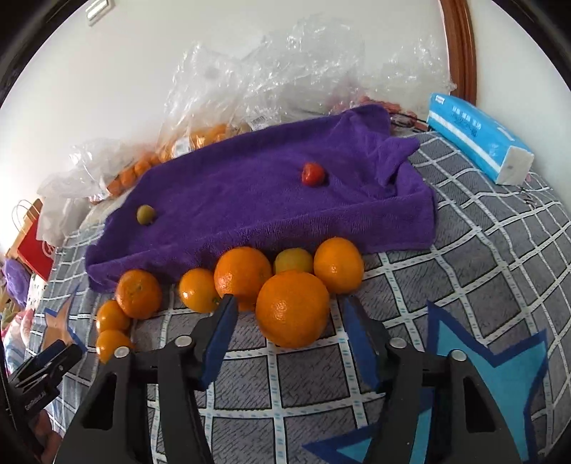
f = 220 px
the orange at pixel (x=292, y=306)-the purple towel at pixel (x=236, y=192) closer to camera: The orange
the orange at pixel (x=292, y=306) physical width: 3.8 cm
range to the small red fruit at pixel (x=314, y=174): 20.0 cm
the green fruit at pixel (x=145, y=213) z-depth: 22.5 cm
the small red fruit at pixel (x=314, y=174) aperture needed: 2.3 cm
